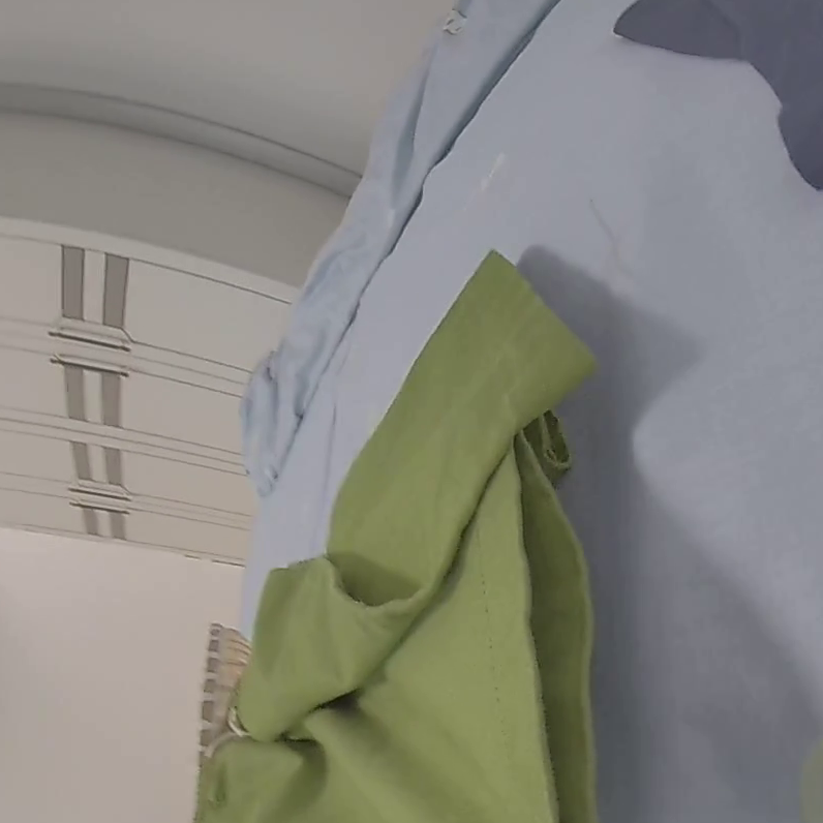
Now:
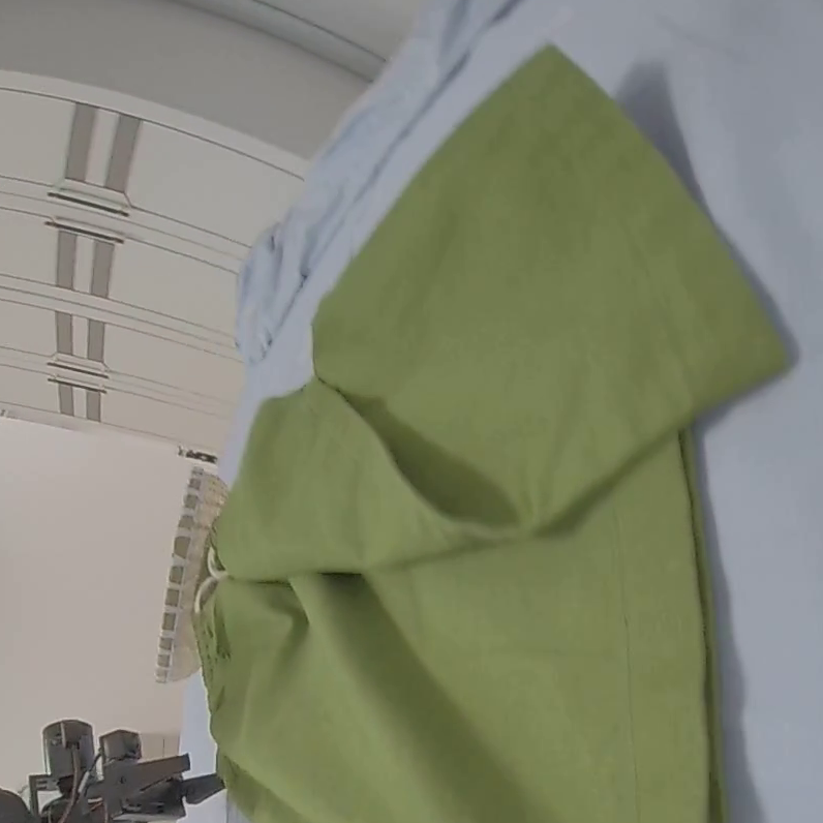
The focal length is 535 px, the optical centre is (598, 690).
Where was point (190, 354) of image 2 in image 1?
[205, 473]
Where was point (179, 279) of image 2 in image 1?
[186, 406]
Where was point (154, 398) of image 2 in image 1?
[175, 516]
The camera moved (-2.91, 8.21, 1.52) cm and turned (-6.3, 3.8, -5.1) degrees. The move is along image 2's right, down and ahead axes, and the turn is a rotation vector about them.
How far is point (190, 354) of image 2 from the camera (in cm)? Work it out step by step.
Match in image 1: (205, 473)
Lens distortion: too large to triangulate
Depth ≈ 134.7 cm
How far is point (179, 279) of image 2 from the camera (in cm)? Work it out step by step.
Match in image 1: (186, 406)
Lens distortion: too large to triangulate
Depth ≈ 103.7 cm
